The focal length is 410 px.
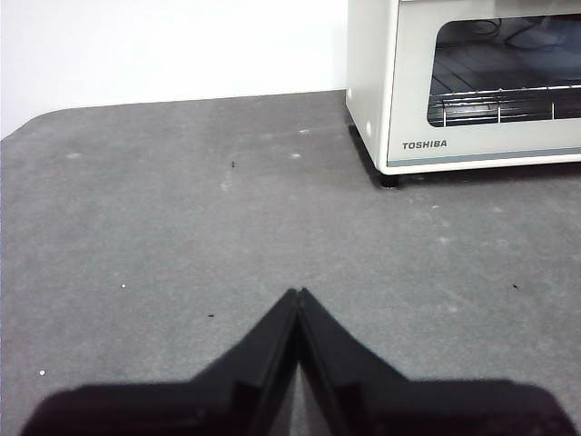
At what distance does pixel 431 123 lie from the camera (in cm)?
37.1

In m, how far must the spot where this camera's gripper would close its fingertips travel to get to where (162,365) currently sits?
0.17

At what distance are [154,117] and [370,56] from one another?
0.38 metres

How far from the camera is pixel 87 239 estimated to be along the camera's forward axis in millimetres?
370

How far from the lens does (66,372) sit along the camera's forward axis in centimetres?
25.2

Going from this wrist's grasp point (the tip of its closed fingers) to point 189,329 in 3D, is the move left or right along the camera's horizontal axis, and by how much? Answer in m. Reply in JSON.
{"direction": "left", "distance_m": 0.073}

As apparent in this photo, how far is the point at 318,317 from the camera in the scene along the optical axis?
4.26 inches

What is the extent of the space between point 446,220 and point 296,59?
422 millimetres

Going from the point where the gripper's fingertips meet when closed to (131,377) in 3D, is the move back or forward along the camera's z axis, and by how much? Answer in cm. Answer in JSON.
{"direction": "forward", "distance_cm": 12.3}

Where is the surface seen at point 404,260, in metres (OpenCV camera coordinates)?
(0.084, 0.033, 0.324)

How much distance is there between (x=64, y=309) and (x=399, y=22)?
1.086 ft

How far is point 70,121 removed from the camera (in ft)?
2.11

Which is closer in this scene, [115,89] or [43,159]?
[43,159]

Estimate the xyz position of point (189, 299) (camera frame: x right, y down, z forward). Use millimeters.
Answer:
(-78, 58, 299)

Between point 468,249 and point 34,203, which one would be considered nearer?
point 468,249

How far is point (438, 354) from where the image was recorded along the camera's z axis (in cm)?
24.9

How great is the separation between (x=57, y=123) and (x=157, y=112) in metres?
0.15

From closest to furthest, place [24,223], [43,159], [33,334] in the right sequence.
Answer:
[33,334], [24,223], [43,159]

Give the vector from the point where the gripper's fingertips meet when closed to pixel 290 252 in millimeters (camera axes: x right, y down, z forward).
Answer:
(-6, -2, 217)

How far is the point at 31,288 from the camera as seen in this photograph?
319mm

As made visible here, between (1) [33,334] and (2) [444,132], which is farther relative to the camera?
(2) [444,132]

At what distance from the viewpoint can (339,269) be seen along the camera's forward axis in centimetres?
31.8

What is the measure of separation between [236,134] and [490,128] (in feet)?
1.05

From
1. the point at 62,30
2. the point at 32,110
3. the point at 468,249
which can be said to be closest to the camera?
the point at 468,249

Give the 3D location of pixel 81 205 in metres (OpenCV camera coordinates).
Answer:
(-0.220, -0.013, 0.421)

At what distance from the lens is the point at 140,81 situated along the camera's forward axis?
0.67 m

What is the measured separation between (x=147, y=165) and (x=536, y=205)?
16.36 inches
